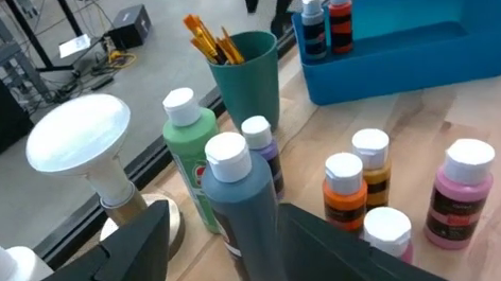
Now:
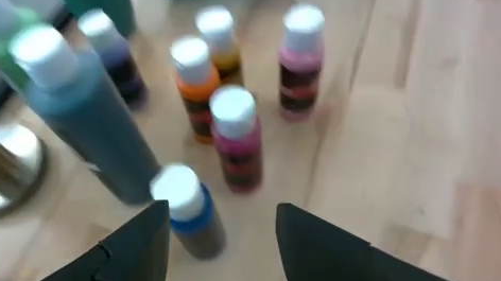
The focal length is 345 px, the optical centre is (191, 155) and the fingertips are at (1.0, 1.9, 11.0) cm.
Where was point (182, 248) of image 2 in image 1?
out of view
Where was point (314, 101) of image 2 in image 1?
[472, 232]
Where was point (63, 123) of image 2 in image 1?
[227, 211]
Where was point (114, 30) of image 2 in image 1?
[269, 133]
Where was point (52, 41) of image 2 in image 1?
[238, 146]
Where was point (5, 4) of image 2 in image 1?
[195, 106]
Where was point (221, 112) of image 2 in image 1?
[374, 230]
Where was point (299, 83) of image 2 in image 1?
[456, 211]
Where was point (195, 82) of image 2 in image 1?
[343, 192]
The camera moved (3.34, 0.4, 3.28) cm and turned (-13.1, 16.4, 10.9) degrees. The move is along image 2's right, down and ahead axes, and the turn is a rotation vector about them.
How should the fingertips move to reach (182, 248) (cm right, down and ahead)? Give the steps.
In image 1: out of view, so can't triangulate
Estimated depth ≈ 27.4 cm
Right of the camera = (x − centre x) × depth / focal length = (182 − 191) × 27.4 / 345 = -0.7 cm
Down from the camera = (y − centre y) × depth / focal length = (248 − 155) × 27.4 / 345 = 7.4 cm
From the fingertips = (right, down, depth) − fingertips = (-0.7, 7.4, 27.4) − (1.0, 1.9, 11.0) = (-1.7, 5.5, 16.4) cm
Would closing now pinch that exact spot? no
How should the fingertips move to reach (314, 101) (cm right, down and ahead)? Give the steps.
In image 1: (472, 232)
Lens distortion: small, but there's too little parallax to triangulate reliably
Estimated depth ≈ 29.4 cm
Right of the camera = (x − centre x) × depth / focal length = (314 − 191) × 29.4 / 345 = 10.5 cm
Down from the camera = (y − centre y) × depth / focal length = (101 − 155) × 29.4 / 345 = -4.6 cm
From the fingertips = (right, down, depth) − fingertips = (10.5, -4.6, 29.4) − (1.0, 1.9, 11.0) = (9.5, -6.5, 18.4) cm
Would closing now pinch that exact spot? no
